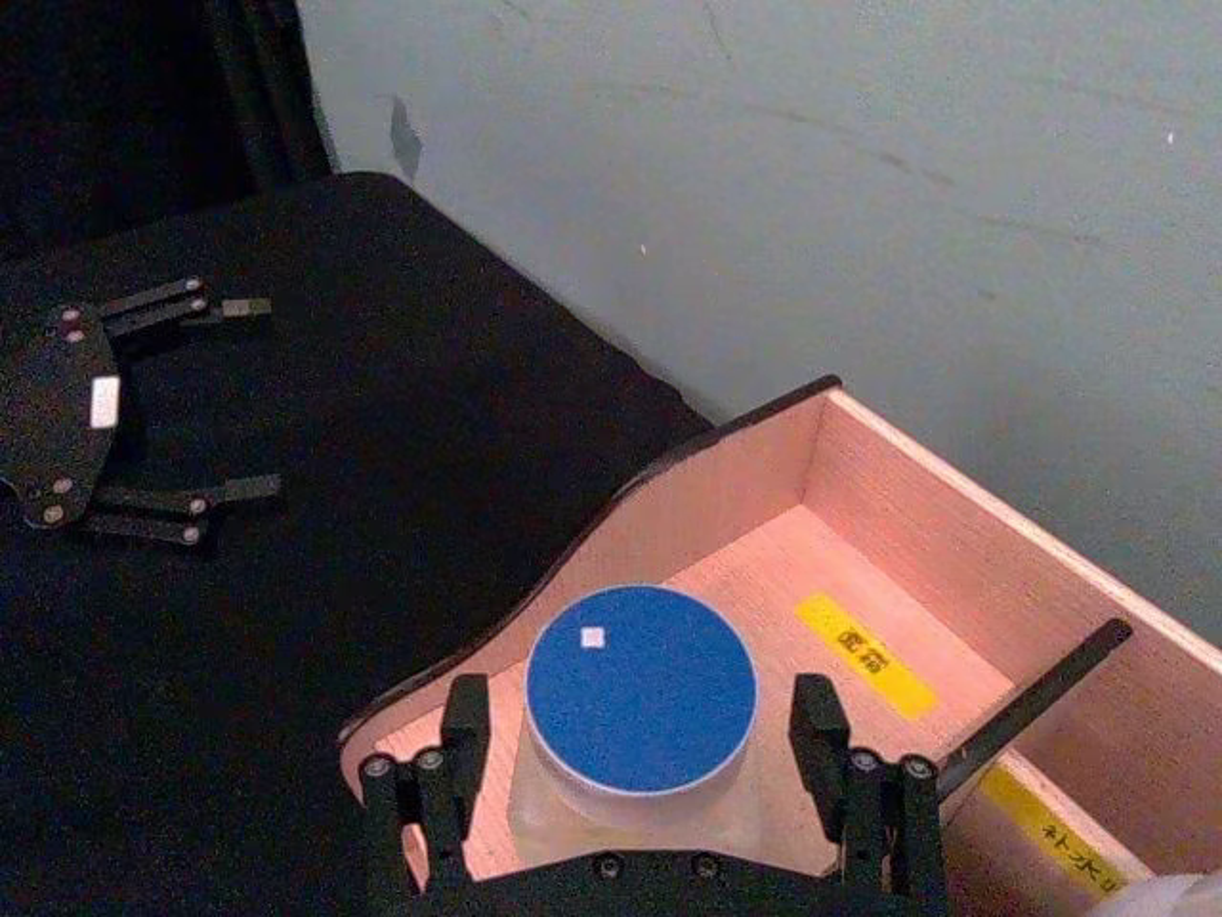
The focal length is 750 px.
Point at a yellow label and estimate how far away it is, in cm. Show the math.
Position in the image: (860, 648)
Edges: (808, 599), (926, 711)
Apparent span = √((926 − 808)² + (711 − 599)²) = 163 px
Actual span ≈ 4.9 cm
Distance = focal length × actual span / apparent span = 750 × 4.9 / 163 = 22.5 cm
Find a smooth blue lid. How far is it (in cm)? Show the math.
Position in the image: (638, 677)
Edges: (526, 689), (755, 689)
Apparent span = 755 − 526 = 229 px
Actual span ≈ 4.5 cm
Distance = focal length × actual span / apparent span = 750 × 4.5 / 229 = 14.7 cm
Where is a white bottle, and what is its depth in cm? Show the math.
Position in the image: (634, 744)
Edges: (523, 727), (752, 721)
Apparent span = √((752 − 523)² + (727 − 721)²) = 229 px
Actual span ≈ 4.4 cm
Distance = focal length × actual span / apparent span = 750 × 4.4 / 229 = 14.4 cm
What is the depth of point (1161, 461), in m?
0.25
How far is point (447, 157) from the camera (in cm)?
62.0
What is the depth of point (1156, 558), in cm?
26.7
